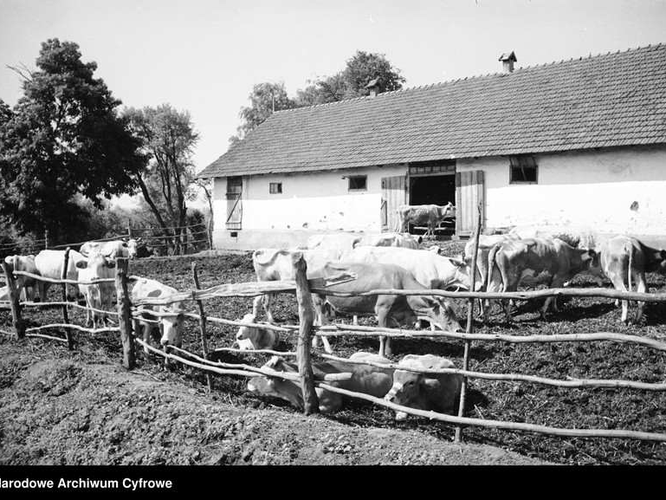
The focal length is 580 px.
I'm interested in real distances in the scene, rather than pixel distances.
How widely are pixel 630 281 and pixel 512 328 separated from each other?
2283 mm

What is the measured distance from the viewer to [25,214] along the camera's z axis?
22.8 meters

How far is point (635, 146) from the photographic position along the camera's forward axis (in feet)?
48.7

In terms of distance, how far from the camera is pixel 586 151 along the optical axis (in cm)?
1563

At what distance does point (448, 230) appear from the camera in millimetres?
20629

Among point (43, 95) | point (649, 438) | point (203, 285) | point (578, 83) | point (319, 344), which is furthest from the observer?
point (43, 95)

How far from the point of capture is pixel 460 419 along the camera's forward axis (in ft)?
15.4

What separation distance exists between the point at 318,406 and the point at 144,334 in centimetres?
371

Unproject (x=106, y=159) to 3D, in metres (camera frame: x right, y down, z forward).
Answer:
(-9.99, -3.98, 25.66)

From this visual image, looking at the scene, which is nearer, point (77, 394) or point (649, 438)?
point (649, 438)

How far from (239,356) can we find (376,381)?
2.12 metres

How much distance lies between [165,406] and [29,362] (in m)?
3.26

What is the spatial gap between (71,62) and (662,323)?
24.8m

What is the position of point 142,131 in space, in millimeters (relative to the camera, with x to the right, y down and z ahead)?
(-11798, -7348, 35956)

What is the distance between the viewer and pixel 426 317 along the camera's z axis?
8499mm

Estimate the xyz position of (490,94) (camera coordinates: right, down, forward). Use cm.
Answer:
(549, -540, 2014)

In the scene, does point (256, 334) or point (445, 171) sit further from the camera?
point (445, 171)

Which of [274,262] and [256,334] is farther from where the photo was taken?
[274,262]

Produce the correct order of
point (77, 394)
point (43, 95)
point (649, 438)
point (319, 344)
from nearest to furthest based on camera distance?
point (649, 438) → point (77, 394) → point (319, 344) → point (43, 95)

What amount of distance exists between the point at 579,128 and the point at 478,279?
303 inches

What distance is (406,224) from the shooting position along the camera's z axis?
18.7 meters

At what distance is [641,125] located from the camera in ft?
49.0

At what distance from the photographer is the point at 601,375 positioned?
6.62 meters
